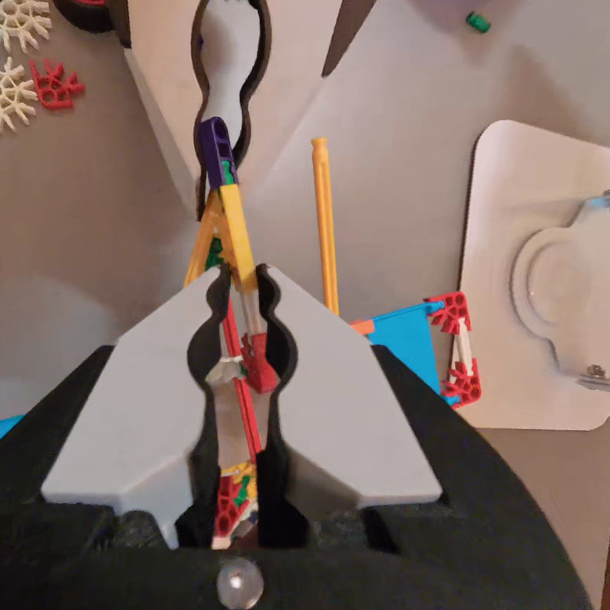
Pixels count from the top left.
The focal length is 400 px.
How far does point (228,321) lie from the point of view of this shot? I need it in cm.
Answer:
~19.1 cm
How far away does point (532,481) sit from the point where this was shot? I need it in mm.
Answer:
~349 mm
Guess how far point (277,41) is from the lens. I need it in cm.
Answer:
~12.2 cm
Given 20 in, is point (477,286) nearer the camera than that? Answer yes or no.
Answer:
Yes
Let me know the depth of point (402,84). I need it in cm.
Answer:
~28.7 cm
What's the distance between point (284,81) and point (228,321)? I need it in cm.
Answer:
~10.6 cm
